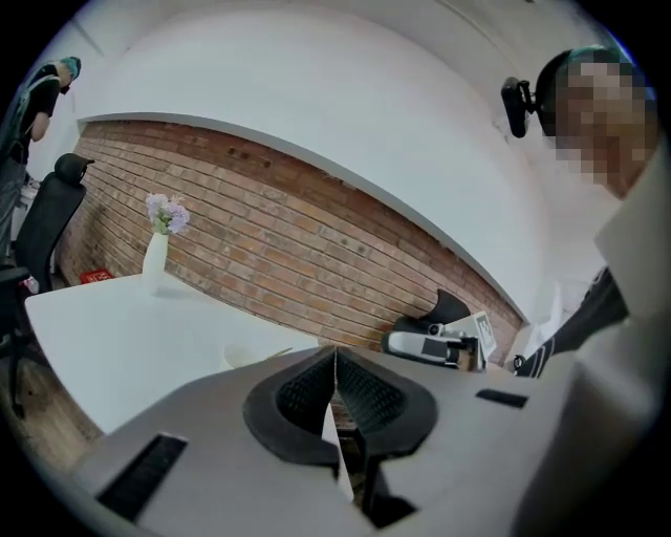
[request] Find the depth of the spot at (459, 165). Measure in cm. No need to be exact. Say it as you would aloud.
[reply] sixty-six centimetres
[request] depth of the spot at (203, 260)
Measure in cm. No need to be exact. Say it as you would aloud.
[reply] fifty-seven centimetres
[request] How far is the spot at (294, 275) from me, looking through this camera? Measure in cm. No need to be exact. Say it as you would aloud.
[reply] sixty-six centimetres
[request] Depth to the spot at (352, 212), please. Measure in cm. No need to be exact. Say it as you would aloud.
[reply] sixty-nine centimetres
